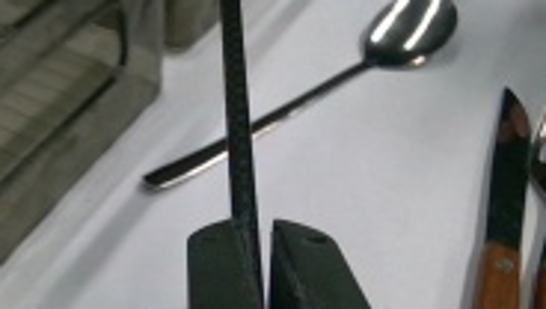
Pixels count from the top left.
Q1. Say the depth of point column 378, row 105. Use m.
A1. 0.30 meters

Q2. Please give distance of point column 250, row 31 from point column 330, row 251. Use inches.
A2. 9 inches

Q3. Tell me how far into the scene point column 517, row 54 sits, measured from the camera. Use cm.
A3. 34 centimeters

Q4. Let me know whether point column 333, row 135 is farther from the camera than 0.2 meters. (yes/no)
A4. yes

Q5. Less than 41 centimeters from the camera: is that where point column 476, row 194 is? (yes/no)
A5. yes

